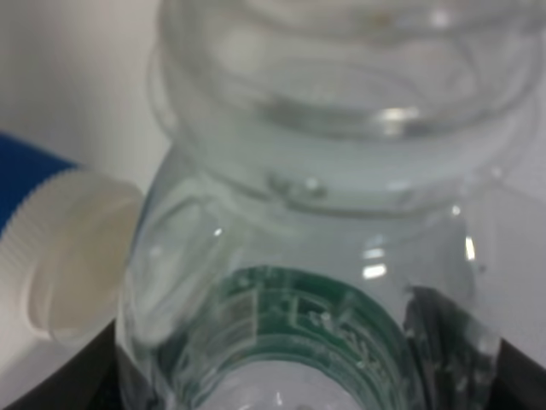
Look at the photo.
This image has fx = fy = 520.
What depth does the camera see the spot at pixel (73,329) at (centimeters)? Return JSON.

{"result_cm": 25.0}

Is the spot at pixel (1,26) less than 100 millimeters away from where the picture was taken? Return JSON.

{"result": false}

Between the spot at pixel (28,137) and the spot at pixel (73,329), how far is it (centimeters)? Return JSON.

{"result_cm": 11.1}

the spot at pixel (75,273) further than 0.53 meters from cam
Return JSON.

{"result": false}

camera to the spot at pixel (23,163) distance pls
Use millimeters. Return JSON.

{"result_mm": 246}

